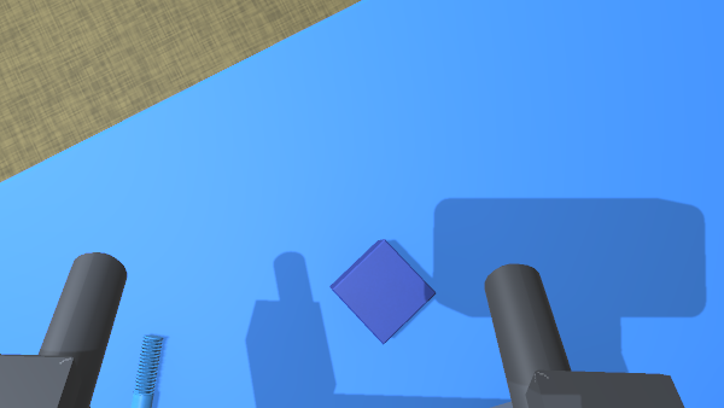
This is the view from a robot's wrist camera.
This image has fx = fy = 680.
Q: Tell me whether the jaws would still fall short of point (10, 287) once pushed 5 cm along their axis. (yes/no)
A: Yes.
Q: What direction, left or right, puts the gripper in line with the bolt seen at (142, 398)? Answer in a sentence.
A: Relative to the gripper, the bolt seen at (142, 398) is on the left.
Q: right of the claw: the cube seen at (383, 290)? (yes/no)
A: Yes.
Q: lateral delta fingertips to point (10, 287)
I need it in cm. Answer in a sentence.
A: The left/right gap between the gripper fingers and point (10, 287) measures 11.9 cm to the left.
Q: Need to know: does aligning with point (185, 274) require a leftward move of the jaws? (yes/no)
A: Yes.
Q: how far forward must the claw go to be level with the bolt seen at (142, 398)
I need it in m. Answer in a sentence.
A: The gripper's remaining advance to be level with the bolt seen at (142, 398) is 0.051 m.
